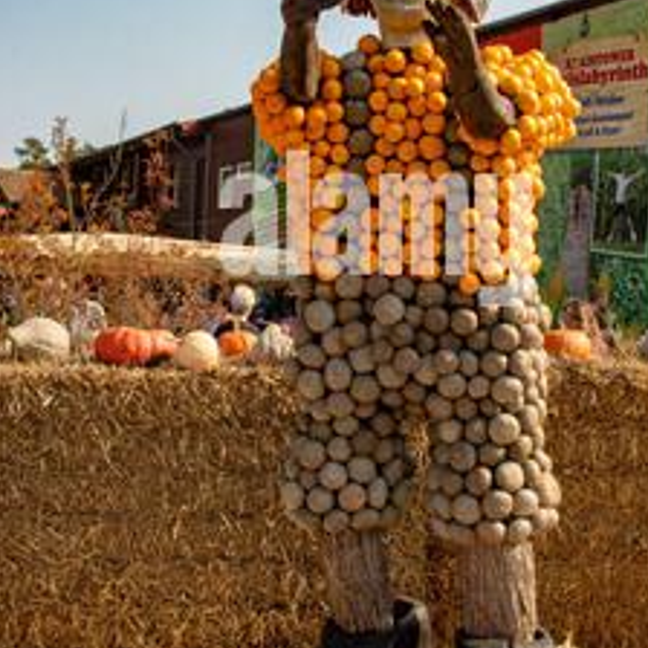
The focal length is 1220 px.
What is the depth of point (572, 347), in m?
3.943
